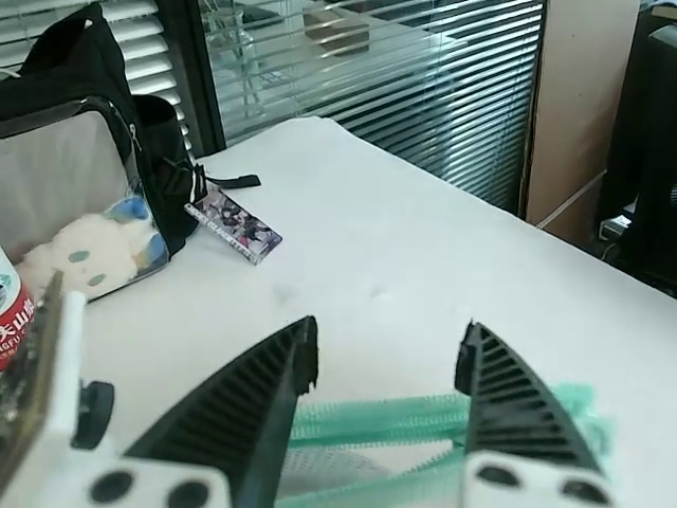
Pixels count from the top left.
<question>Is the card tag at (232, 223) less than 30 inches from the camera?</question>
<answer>Yes</answer>
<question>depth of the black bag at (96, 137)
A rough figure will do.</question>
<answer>Approximately 16 inches.</answer>
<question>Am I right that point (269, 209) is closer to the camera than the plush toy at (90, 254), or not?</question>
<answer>No</answer>
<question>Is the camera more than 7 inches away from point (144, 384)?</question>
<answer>Yes</answer>
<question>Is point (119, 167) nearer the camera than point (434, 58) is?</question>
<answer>Yes</answer>
